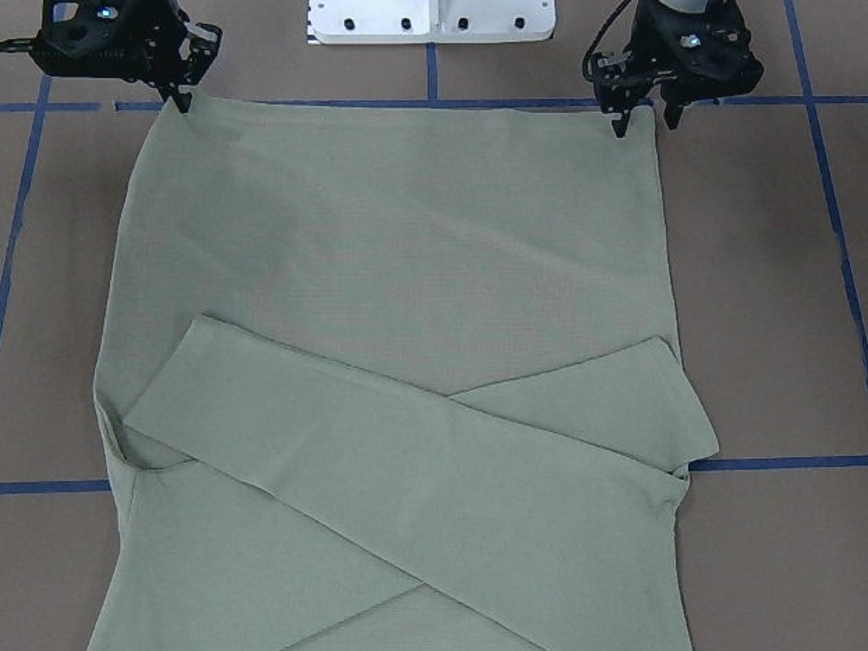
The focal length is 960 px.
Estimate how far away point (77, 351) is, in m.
0.87
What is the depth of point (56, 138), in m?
0.96
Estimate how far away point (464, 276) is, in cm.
91.5
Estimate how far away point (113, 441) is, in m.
0.82
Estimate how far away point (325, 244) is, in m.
0.92
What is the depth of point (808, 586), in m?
0.81
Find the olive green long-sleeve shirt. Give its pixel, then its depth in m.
(401, 445), 0.840 m
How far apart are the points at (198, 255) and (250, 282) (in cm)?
5.8
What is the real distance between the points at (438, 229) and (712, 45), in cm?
30.2
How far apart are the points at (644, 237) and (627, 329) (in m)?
0.10
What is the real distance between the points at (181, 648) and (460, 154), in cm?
52.7
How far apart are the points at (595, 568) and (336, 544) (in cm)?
21.7
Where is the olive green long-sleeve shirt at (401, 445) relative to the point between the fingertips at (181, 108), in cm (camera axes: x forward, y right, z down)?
-7.8, 21.8, 31.4
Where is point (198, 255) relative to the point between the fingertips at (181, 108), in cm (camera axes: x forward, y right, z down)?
-0.3, 1.7, 14.1
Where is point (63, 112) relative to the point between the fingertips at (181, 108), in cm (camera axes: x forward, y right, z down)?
5.4, -13.8, -0.9
